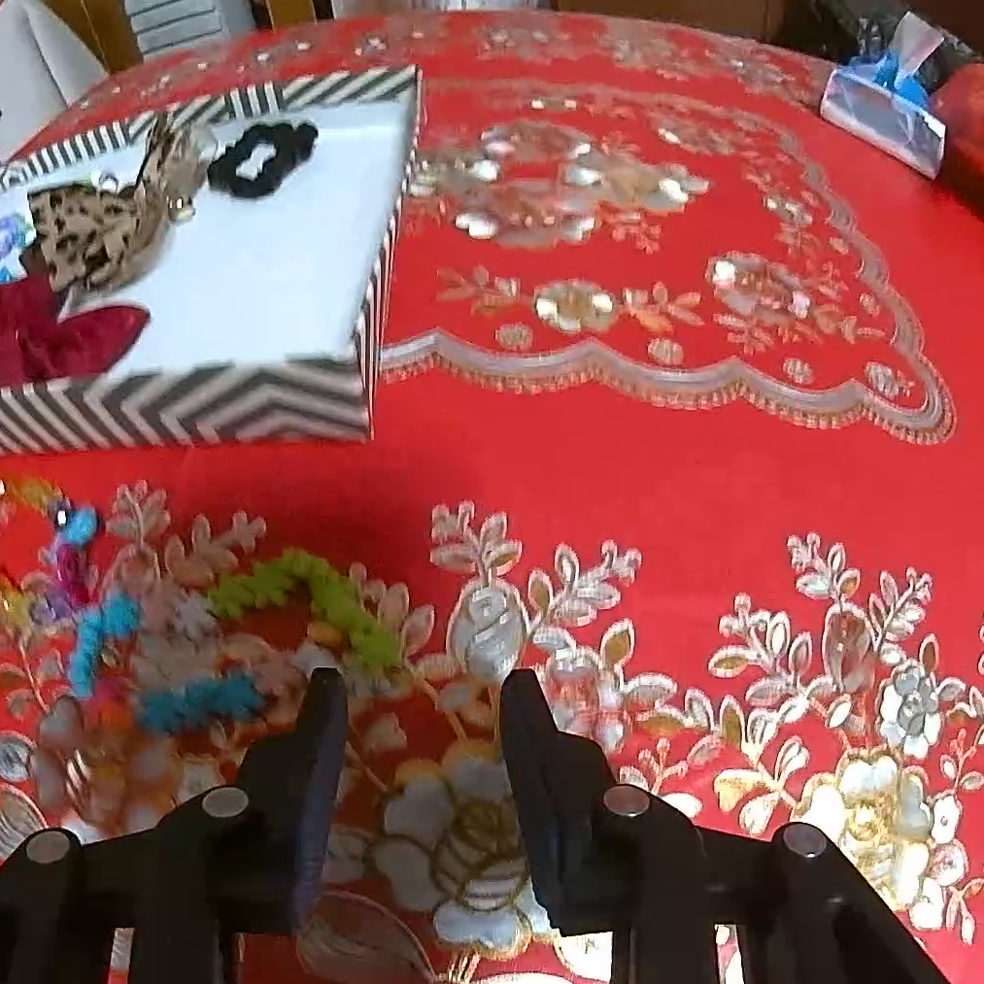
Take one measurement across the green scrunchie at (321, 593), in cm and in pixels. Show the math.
Physical size ≈ 4.8 cm
Edges: (234, 574), (401, 637)
Size in the image = √((401 - 234)² + (637 - 574)²) = 178 px
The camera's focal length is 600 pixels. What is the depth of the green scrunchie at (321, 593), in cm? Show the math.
Depth = focal length × physical size / size in the image = 600 × 4.8 / 178 = 16.2 cm
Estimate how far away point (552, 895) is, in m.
0.069
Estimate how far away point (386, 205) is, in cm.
23.3
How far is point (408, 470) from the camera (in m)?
0.172
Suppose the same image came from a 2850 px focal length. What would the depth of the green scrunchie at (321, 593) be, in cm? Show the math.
Depth = focal length × physical size / size in the image = 2850 × 4.8 / 178 = 76.9 cm
